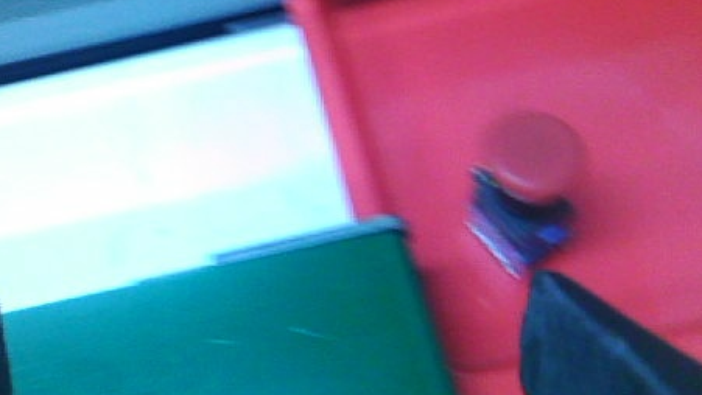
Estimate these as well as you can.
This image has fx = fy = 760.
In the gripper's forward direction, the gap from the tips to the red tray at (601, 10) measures 13 in.
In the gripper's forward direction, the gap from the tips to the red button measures 7 in.
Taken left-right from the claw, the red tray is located 7 in to the right.
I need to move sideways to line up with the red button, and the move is 4 in to the right.
